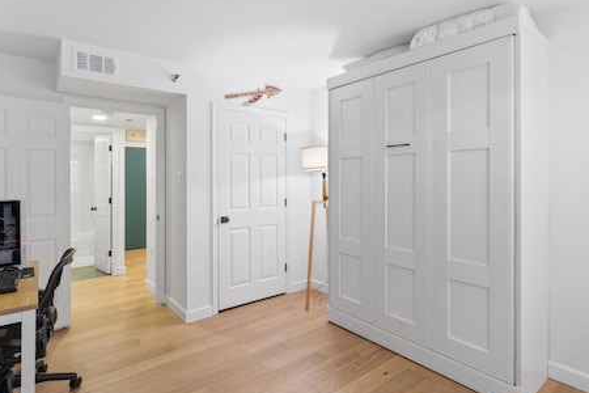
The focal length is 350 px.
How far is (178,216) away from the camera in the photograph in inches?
142

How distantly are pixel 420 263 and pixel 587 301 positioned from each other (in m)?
1.02

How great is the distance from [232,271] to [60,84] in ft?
7.25

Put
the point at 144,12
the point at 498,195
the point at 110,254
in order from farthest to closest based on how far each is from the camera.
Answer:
the point at 110,254 → the point at 144,12 → the point at 498,195

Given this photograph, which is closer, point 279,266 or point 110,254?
point 279,266

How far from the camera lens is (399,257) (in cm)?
257

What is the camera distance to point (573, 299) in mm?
2076

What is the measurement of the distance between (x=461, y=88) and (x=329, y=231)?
5.41 feet

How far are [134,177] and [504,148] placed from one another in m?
6.45

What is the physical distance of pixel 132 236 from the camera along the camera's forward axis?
22.5 feet

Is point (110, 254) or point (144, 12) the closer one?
point (144, 12)

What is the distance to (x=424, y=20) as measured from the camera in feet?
7.59

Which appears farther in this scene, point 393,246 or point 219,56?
point 219,56

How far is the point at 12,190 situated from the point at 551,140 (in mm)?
4094

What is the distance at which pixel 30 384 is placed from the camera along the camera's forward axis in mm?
1882

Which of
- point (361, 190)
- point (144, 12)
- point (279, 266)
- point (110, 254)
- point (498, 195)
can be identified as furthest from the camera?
point (110, 254)

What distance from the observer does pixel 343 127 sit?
3016mm

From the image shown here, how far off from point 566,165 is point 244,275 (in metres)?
2.98

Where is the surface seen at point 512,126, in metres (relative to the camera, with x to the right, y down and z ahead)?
(1.26, -0.40, 1.90)

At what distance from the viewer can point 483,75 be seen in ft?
6.62

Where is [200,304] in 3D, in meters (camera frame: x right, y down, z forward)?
(-0.87, 1.03, 3.49)

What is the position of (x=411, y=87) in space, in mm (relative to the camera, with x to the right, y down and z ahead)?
(847, -782, 2426)

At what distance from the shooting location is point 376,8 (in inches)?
86.1
